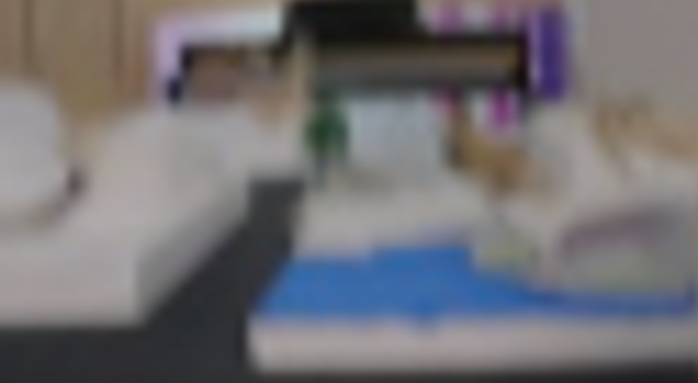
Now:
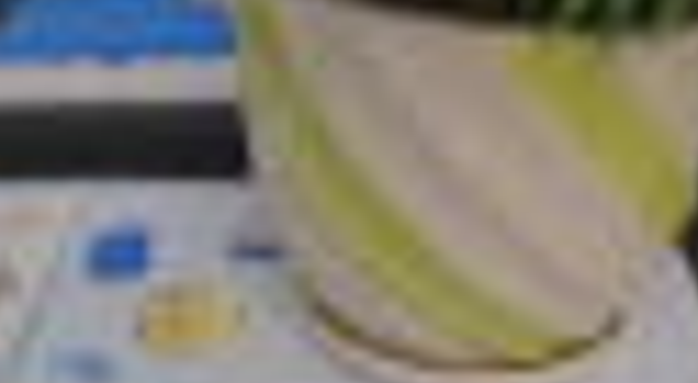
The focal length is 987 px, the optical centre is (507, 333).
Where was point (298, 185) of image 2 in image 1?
out of view
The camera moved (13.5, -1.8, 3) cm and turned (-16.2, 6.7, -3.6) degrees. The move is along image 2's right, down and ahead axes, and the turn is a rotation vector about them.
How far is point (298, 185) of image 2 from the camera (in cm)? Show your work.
In image 1: out of view, so can't triangulate
Depth by eye ≈ 31.2 cm
